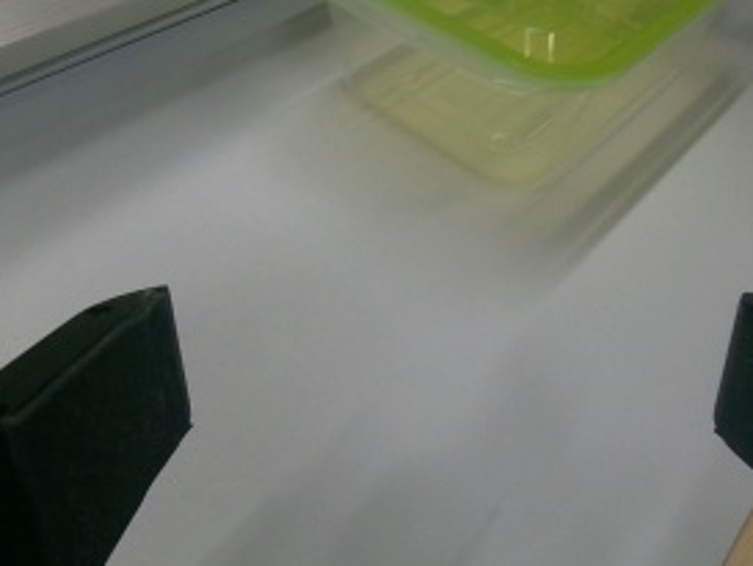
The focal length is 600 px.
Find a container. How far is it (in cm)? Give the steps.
Pixel: (428, 62)
Edge pixels: (354, 92), (660, 92)
Apparent size = 660 − 354 = 306 px
Real size ≈ 12.1 cm
Distance = focal length × real size ÷ apparent size = 600 × 12.1 ÷ 306 = 23.7 cm
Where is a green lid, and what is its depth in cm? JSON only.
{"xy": [558, 40], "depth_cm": 24.4}
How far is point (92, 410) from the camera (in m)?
0.076
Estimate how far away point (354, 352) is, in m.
0.156
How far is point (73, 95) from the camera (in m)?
0.203
